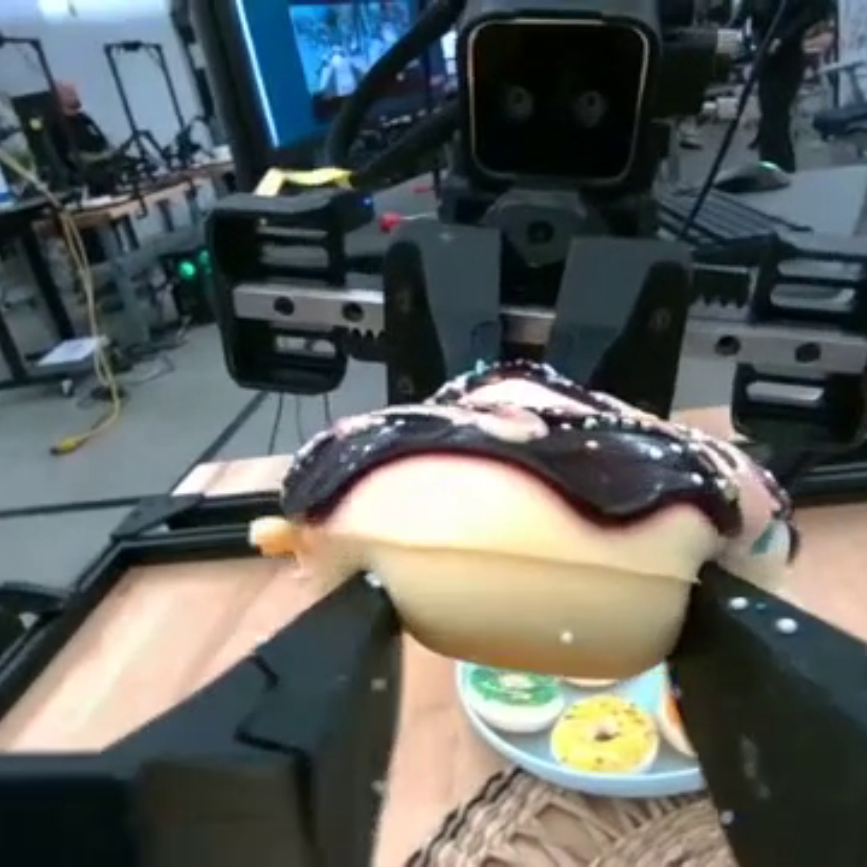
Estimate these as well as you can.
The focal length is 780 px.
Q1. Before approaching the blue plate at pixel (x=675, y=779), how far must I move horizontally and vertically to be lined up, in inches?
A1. 3.2 to the right, 7.5 down

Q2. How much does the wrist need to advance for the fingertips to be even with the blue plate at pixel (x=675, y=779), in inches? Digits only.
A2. 6.4

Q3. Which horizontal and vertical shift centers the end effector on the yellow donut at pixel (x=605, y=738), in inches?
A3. 2.3 to the right, 7.5 down

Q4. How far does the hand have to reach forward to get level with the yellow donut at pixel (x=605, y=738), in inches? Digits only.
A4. 7.4

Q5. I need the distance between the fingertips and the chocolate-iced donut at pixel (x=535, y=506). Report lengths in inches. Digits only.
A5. 0.9

